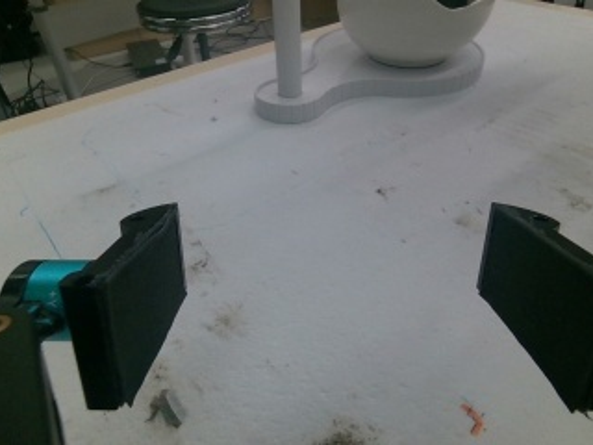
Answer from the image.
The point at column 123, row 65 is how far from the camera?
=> 204.0 centimeters
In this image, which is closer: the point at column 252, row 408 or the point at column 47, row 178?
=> The point at column 252, row 408
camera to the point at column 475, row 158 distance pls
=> 27.9 centimeters
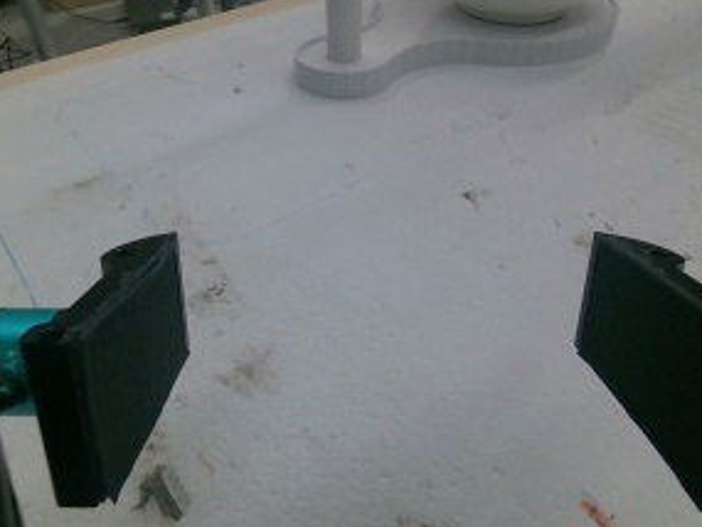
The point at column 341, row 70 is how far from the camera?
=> 30.0 centimeters
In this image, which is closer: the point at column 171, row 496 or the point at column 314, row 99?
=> The point at column 171, row 496
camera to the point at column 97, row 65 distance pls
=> 33.8 centimeters
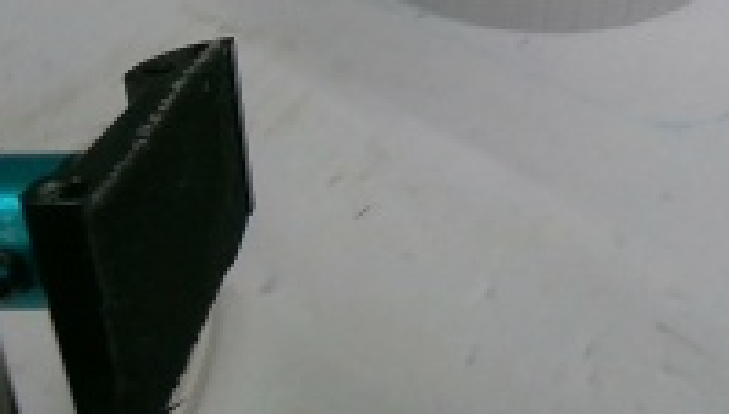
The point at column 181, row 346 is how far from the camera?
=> 9.5 centimeters
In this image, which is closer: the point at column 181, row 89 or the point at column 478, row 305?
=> The point at column 181, row 89
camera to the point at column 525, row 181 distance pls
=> 22.2 centimeters
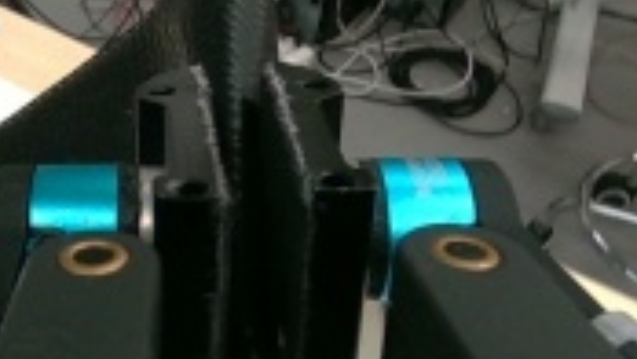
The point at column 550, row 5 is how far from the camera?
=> 184.6 centimeters
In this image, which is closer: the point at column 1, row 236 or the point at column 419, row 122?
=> The point at column 1, row 236
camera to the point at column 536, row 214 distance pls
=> 138.7 centimeters
